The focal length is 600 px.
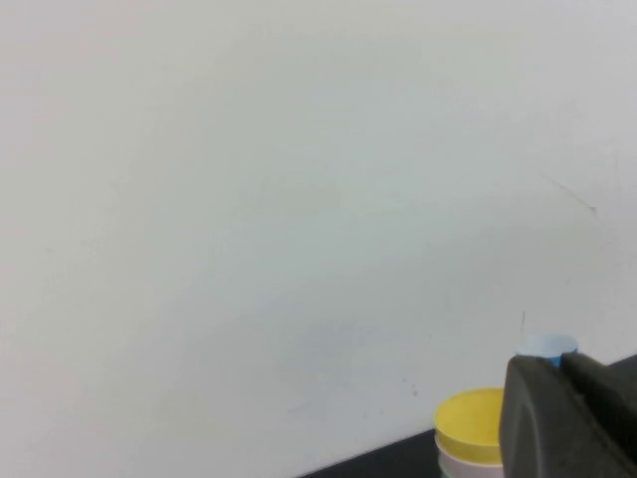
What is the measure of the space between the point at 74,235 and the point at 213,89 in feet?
0.522

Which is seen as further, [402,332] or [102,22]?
[402,332]

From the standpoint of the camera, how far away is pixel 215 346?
53.7cm

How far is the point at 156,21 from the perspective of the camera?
46.1cm

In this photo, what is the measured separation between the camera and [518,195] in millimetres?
613

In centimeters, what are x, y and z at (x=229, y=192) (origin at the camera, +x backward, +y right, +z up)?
(-51.0, -7.7, 4.4)

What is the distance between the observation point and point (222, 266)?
0.523 m

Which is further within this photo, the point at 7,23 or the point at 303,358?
the point at 303,358

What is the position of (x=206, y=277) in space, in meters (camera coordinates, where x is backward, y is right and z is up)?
(-0.520, -0.098, -0.028)

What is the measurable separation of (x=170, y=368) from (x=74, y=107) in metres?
0.229

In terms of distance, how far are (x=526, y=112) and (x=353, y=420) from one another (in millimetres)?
348

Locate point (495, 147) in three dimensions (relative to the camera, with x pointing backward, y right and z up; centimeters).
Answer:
(-59.1, 17.0, 9.4)

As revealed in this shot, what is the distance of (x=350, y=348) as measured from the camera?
1.921 ft

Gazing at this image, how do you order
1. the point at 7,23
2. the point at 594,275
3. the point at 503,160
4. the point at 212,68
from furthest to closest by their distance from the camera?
1. the point at 594,275
2. the point at 503,160
3. the point at 212,68
4. the point at 7,23

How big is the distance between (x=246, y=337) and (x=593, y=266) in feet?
1.277

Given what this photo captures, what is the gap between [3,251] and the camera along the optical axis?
0.462 meters

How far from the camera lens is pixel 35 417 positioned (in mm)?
498

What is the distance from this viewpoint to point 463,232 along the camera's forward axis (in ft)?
1.968

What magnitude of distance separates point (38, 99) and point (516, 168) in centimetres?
43.2

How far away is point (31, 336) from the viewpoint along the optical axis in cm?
48.3

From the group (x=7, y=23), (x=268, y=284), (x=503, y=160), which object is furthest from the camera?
(x=503, y=160)

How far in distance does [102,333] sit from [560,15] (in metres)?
0.509

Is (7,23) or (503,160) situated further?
(503,160)
